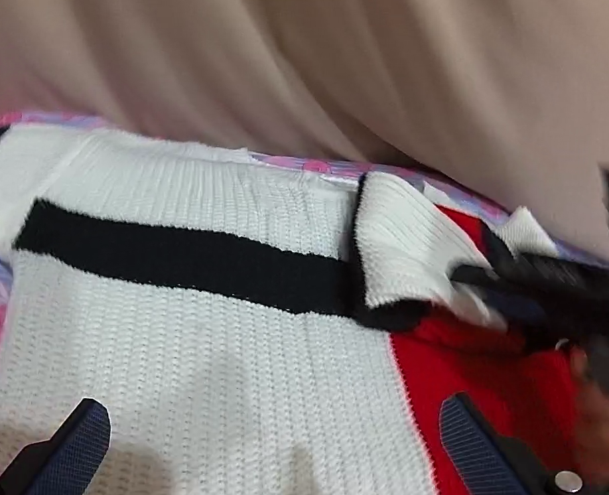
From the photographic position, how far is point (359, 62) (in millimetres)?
355

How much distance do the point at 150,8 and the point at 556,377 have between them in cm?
46.3

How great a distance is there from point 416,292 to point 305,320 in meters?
0.070

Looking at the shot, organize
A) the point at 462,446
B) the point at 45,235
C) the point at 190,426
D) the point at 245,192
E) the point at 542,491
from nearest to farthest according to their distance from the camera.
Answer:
the point at 542,491, the point at 462,446, the point at 190,426, the point at 45,235, the point at 245,192

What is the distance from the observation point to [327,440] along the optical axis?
0.585 ft

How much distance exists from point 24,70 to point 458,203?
488 mm

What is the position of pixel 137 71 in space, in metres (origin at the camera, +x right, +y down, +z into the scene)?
(-0.161, -0.178, 0.355)

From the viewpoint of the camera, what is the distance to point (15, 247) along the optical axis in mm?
184

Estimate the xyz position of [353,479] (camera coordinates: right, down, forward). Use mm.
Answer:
(25, 106, 166)

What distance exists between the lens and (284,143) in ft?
1.425

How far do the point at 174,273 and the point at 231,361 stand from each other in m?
0.062

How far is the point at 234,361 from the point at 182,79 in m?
0.295

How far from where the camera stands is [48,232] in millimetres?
201

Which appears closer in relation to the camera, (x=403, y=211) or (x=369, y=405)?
(x=369, y=405)

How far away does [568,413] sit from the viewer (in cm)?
24.3

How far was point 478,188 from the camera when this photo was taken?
454 millimetres

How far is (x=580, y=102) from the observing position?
353 mm

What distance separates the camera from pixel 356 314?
0.805 ft

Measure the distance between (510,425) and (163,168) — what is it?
30.3cm

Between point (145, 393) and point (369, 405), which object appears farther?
point (369, 405)

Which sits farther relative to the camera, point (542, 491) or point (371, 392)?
point (371, 392)

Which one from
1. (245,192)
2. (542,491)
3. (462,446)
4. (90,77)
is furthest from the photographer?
(90,77)

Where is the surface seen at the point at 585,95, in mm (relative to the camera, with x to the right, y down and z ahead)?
(308, -172, 346)
